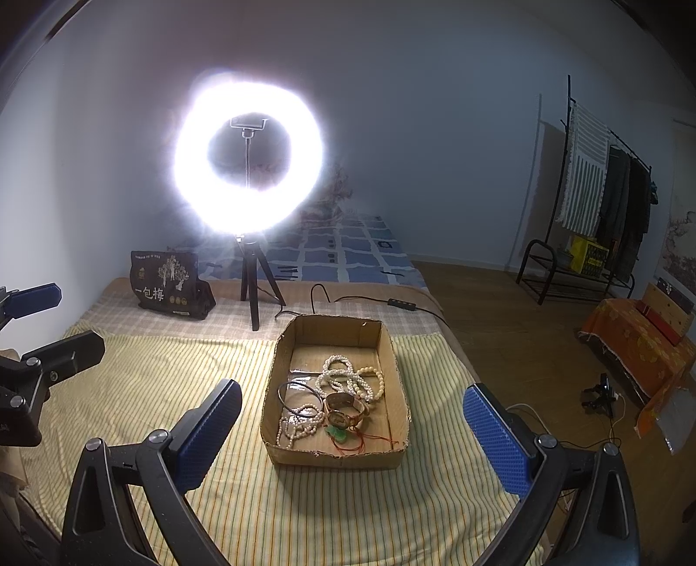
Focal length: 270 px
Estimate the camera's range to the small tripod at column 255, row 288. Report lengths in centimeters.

53.3

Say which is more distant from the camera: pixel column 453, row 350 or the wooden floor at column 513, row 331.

wooden floor at column 513, row 331

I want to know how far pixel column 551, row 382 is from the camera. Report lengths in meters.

0.883

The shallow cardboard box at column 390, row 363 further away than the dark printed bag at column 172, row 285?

no

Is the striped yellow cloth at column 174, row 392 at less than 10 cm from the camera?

no

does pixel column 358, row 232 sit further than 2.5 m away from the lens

no

